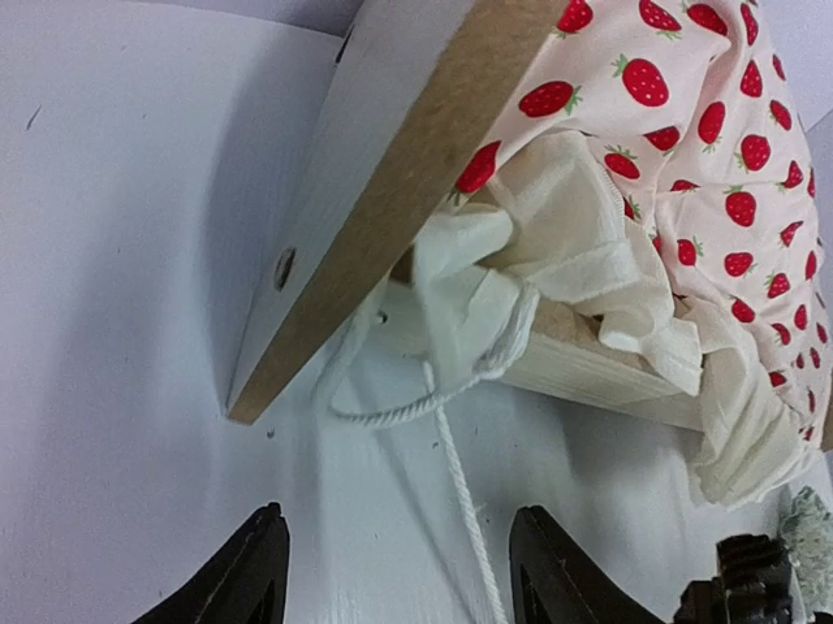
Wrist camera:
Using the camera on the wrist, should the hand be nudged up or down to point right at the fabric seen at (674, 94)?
up
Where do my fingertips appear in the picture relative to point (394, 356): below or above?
below
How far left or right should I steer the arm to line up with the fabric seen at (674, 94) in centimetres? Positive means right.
8.9
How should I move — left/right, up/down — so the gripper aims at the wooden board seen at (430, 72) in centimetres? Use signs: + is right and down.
[0.4, -9.3]
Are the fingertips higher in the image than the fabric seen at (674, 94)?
no
